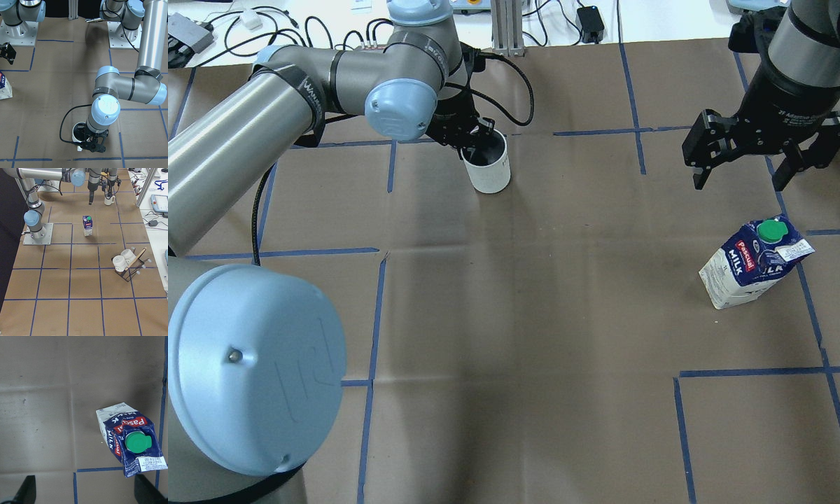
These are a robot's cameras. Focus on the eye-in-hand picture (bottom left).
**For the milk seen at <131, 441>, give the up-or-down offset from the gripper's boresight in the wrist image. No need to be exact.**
0.02 metres up

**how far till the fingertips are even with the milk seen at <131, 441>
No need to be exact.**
around 0.08 metres

